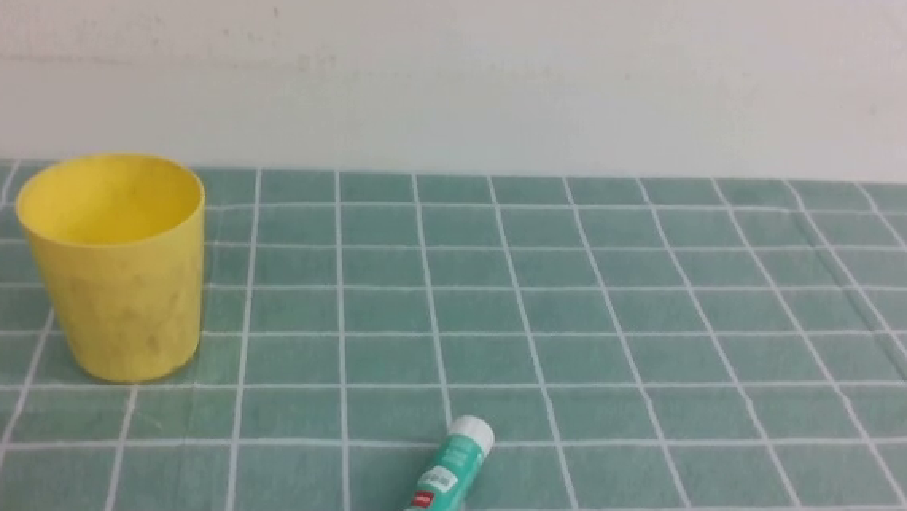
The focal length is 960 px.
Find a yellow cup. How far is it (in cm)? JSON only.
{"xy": [115, 265], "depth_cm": 41.5}
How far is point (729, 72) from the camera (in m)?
0.620
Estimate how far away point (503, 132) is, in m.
0.639
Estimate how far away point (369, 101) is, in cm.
61.9
